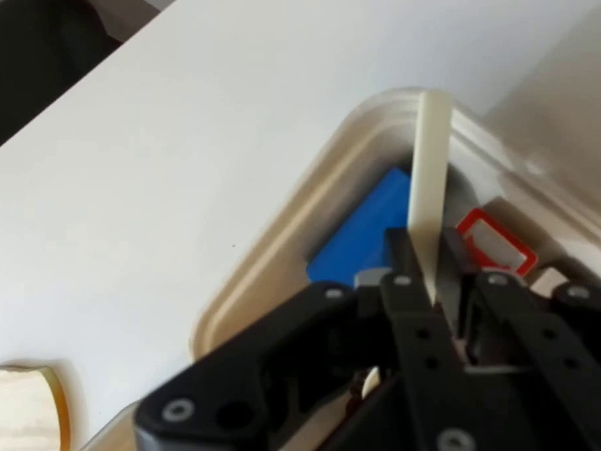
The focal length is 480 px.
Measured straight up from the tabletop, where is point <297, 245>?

3.4 centimetres

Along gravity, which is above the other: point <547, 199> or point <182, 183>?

point <547, 199>

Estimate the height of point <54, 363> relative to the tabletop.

0.0 centimetres

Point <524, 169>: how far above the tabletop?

4.2 centimetres

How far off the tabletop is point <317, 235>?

3.0 centimetres

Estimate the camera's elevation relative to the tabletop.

22.3 centimetres

